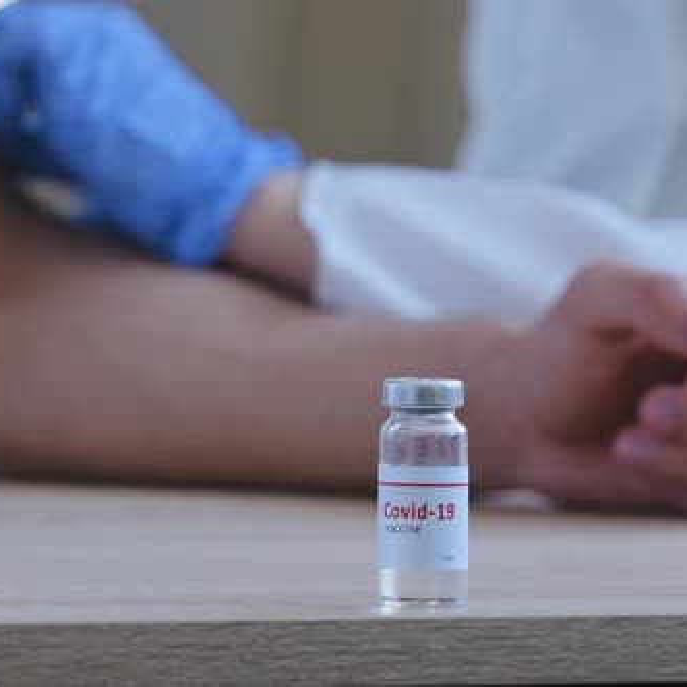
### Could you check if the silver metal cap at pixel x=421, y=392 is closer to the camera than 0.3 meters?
No.

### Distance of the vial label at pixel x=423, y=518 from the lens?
0.599 meters.

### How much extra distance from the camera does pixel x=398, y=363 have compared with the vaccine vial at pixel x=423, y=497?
0.302 meters.

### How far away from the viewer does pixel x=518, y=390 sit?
0.845 meters.

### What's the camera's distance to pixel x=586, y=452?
0.842 meters.

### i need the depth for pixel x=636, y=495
0.836 meters.

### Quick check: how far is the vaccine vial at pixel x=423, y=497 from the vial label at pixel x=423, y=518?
0.005 meters.

